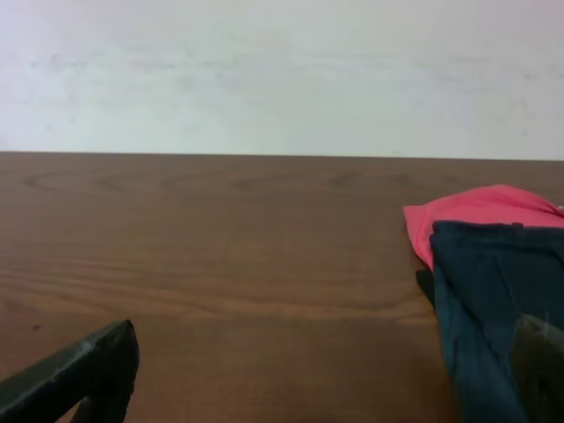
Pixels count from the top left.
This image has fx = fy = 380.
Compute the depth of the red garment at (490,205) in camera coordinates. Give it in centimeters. 45.7
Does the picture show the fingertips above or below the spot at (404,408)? above
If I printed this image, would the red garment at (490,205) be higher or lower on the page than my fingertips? higher
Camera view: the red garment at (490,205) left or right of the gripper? right
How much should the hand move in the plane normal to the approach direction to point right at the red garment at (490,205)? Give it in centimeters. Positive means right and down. 20.2, 11.3
